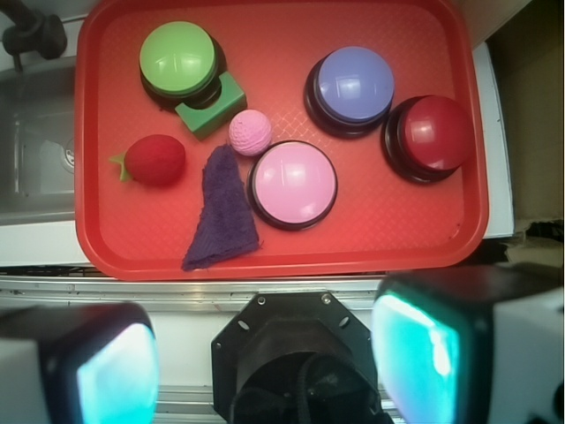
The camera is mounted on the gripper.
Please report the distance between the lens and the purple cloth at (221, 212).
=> 276 millimetres
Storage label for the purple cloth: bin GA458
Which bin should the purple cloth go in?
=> GA458
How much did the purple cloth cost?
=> Can't tell from the photo
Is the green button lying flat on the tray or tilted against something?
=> Tilted against the green block
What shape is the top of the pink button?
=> Round
